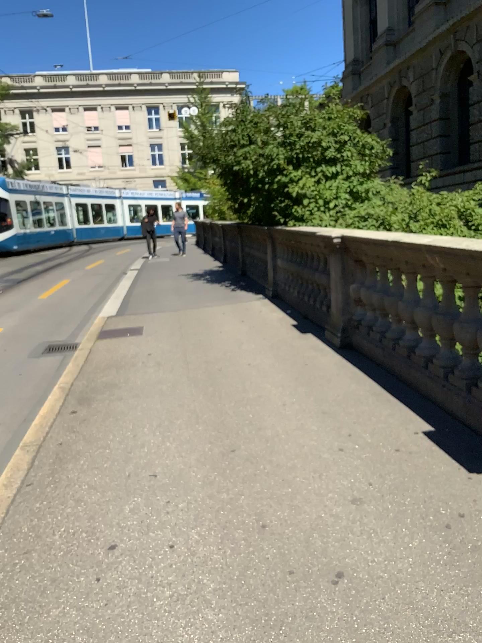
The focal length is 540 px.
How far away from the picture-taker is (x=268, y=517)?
243cm

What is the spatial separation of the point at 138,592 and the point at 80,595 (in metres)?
0.22

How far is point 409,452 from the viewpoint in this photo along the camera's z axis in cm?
290

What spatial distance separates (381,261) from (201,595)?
2814 mm

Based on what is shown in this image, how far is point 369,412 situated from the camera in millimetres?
3461

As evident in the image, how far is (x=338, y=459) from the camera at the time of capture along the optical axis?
289cm

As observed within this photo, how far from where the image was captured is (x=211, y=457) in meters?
3.06

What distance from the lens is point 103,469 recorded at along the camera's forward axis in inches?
118

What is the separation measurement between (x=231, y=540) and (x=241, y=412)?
141cm

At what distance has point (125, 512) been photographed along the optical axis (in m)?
2.56

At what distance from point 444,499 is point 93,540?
1.57 meters

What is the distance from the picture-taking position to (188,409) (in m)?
3.78

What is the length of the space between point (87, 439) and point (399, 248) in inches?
95.7

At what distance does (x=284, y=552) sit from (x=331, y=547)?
0.19 m

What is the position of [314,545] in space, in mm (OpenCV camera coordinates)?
(292, 915, 2203)

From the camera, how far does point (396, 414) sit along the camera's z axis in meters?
3.40

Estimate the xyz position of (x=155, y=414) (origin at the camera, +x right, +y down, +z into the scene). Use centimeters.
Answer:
(-59, 65, 372)

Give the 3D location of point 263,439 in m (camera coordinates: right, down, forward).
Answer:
(0.13, 0.71, 3.21)
